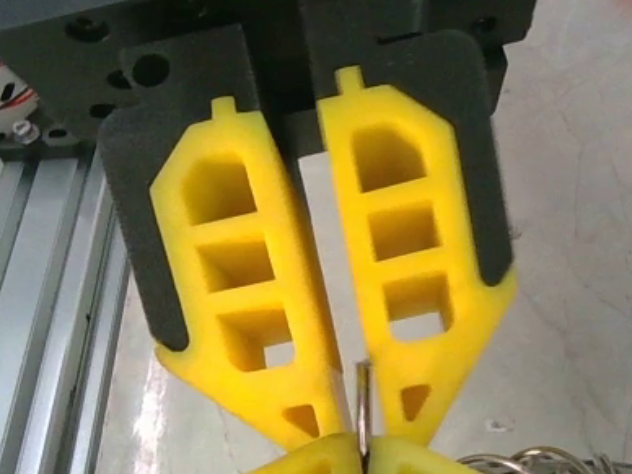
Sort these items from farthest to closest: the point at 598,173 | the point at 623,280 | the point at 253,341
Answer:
the point at 598,173, the point at 623,280, the point at 253,341

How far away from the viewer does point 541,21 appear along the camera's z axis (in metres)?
0.392

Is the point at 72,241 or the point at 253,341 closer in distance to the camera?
the point at 253,341

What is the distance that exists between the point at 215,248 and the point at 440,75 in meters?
0.044

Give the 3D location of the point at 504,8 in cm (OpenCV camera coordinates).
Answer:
(3.7, -4.5, 12.4)

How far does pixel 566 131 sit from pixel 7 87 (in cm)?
31.5

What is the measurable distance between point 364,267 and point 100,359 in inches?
8.89

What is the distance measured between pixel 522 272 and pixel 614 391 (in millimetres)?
66

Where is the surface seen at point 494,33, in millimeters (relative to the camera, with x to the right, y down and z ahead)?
(37, -42, 130)

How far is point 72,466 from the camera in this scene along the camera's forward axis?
0.268m

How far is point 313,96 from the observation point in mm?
135

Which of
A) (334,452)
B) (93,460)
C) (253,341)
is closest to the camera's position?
(334,452)

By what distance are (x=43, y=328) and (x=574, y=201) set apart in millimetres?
264

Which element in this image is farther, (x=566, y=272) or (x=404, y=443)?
(x=566, y=272)

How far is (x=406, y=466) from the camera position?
8.1 centimetres

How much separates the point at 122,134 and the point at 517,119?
28.9cm

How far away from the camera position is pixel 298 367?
3.95 inches

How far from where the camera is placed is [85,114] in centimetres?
12.7

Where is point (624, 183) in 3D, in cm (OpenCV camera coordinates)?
(15.9, -2.8, 31.9)

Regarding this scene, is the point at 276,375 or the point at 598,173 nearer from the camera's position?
the point at 276,375

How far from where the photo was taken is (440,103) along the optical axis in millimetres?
98

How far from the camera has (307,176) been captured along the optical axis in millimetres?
338

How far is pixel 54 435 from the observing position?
27.5 cm
